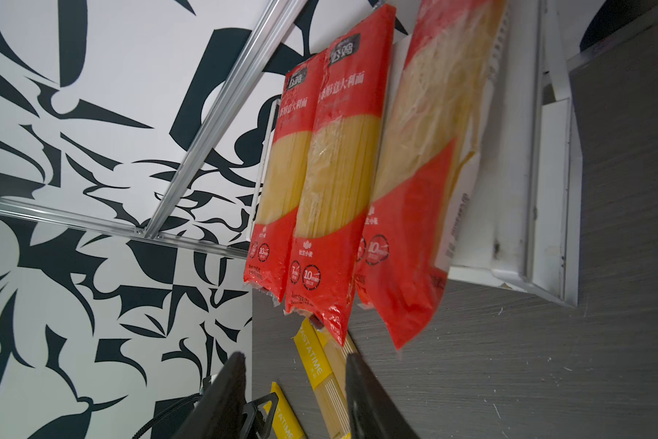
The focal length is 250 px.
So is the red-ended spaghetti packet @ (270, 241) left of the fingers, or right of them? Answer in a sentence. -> In the photo, the red-ended spaghetti packet @ (270, 241) is found to the left of the gripper.
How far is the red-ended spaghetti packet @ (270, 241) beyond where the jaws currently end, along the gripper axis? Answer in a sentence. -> Counting only the direction the gripper points, the red-ended spaghetti packet @ (270, 241) is ahead of the jaw tips by 193 mm.
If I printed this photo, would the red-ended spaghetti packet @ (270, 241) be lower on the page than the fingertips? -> No.
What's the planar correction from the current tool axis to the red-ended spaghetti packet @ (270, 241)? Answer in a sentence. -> To line the gripper up with the red-ended spaghetti packet @ (270, 241) in its own frame, it should move 28 mm left and 63 mm down.
